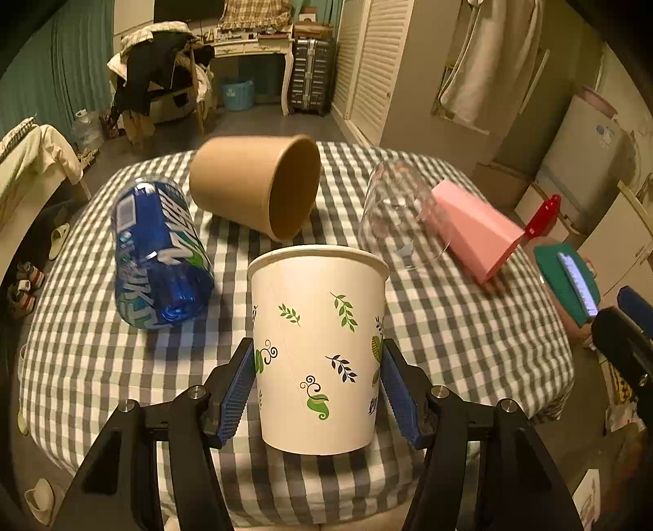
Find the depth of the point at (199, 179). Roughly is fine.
Around 7 inches.
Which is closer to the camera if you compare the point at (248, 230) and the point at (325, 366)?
The point at (325, 366).
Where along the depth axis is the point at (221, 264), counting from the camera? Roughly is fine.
Around 7 inches.
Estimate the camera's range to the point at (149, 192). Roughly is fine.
Around 6 inches.
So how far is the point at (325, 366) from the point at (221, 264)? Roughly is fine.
Around 6 inches.
